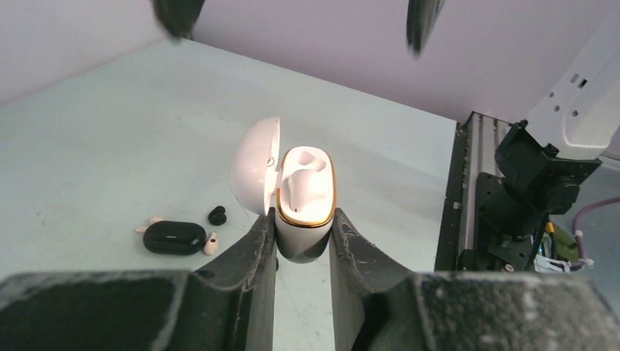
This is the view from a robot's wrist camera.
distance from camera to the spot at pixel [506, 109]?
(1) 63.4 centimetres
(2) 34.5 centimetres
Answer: 1
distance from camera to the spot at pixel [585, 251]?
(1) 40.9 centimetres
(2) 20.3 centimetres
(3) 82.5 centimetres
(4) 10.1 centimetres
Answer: 1
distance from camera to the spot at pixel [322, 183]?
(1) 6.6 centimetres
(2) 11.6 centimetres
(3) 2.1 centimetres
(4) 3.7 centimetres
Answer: 2
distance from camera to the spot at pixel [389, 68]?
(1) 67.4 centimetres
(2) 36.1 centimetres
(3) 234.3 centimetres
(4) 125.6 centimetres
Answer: 1
